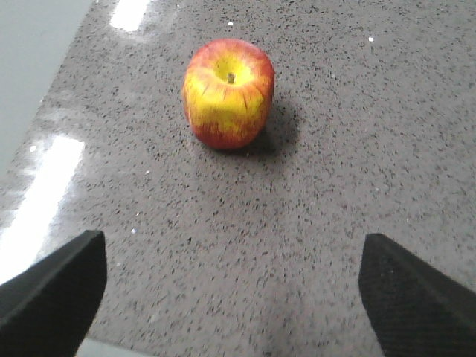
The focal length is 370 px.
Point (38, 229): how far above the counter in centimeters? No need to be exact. approximately 0 cm
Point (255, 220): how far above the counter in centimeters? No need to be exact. approximately 0 cm
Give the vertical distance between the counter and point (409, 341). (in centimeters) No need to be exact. approximately 18 cm
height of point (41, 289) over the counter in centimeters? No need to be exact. approximately 19 cm
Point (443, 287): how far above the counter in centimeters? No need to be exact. approximately 19 cm
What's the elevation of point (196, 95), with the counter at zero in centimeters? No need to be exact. approximately 6 cm
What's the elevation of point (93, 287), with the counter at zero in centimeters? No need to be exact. approximately 16 cm
